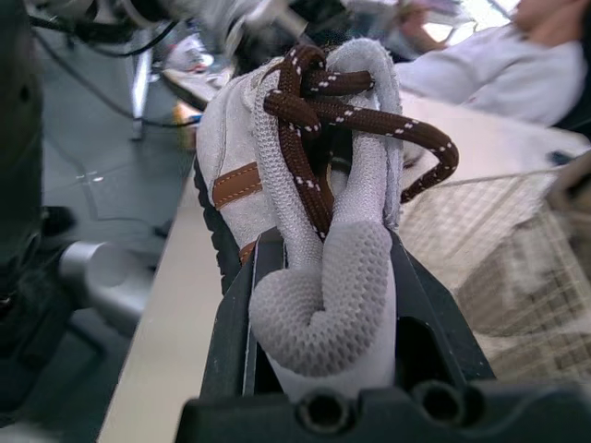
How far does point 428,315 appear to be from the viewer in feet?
0.198

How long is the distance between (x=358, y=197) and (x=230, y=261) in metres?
0.059

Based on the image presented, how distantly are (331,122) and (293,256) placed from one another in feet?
0.101

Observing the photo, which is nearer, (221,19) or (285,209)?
(285,209)

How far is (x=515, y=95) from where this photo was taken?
32.32 inches

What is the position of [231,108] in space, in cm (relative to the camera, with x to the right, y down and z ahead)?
(-2.2, -3.8, 12.4)

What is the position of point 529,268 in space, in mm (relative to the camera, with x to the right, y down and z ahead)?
(184, 39, 282)

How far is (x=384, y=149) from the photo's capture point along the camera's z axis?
78mm

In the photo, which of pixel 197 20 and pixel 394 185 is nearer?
pixel 394 185

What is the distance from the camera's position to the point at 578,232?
240 millimetres

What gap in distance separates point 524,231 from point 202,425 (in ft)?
1.047

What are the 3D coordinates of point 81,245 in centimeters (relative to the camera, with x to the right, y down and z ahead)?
(-29.3, 3.7, 48.8)

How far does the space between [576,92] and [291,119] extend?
1.011m

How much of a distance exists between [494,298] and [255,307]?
0.321 m

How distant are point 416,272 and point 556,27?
1.096m

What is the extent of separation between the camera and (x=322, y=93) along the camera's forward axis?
0.272 ft

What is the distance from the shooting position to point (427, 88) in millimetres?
937

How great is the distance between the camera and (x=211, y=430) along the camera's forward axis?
4.8 centimetres

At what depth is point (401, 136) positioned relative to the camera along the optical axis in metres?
0.074

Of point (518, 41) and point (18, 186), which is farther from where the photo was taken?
point (518, 41)

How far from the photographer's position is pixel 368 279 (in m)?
0.058

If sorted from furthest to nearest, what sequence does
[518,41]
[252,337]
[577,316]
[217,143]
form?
[518,41], [577,316], [217,143], [252,337]

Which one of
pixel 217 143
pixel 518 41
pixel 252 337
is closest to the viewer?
pixel 252 337
